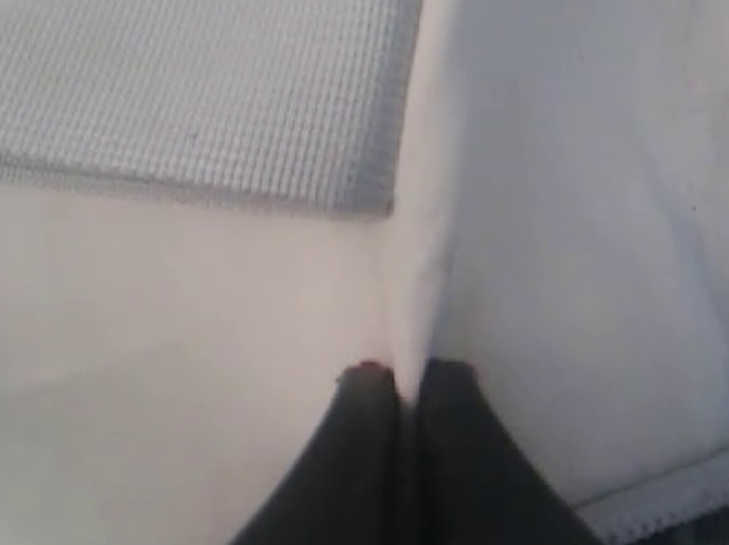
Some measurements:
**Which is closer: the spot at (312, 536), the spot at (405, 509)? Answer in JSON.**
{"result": "spot at (312, 536)"}

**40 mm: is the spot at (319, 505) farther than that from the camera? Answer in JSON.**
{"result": true}

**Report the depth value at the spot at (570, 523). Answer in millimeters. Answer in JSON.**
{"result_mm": 82}

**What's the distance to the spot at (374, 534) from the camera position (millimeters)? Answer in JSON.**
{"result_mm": 82}

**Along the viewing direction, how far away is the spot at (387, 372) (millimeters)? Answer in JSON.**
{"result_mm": 115}

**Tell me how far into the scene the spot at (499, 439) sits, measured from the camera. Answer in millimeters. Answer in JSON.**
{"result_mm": 96}

